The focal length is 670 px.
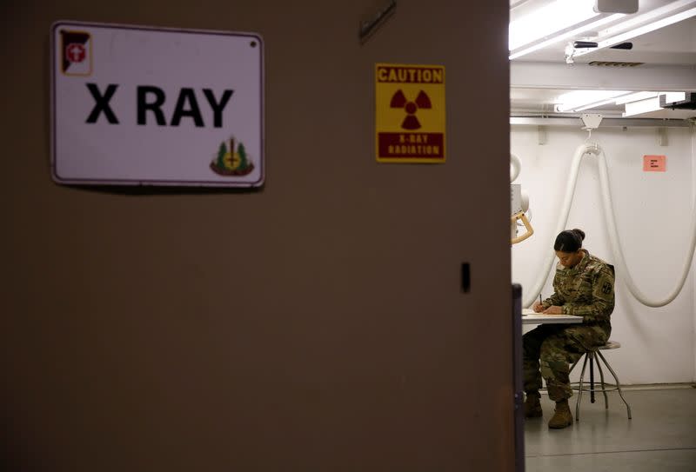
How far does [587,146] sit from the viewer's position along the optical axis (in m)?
7.43

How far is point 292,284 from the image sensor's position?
6.31ft

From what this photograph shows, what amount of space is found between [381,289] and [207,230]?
0.53m

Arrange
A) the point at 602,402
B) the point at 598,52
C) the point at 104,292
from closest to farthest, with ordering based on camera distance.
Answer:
the point at 104,292 → the point at 598,52 → the point at 602,402

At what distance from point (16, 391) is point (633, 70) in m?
5.30

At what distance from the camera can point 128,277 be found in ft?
6.01

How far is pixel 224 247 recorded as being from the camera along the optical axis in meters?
1.88

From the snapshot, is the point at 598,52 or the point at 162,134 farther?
the point at 598,52

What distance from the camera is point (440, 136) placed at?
201cm

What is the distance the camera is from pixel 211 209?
6.18ft

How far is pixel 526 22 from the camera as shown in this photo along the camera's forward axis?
425cm

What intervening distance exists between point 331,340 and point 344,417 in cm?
23

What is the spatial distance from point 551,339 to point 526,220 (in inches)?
41.6

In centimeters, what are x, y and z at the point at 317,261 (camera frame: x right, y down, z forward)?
(-9, 7, 194)

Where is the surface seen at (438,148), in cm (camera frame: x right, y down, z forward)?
(27, -26, 201)

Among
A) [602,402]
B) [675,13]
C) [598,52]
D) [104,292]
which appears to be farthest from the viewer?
[602,402]

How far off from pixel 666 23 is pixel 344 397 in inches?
141

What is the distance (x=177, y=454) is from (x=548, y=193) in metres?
6.36

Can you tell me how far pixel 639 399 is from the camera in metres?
6.87

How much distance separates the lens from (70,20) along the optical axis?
5.90ft

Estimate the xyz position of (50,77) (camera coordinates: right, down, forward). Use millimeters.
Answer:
(-786, -419, 1784)

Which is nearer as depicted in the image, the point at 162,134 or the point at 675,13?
the point at 162,134
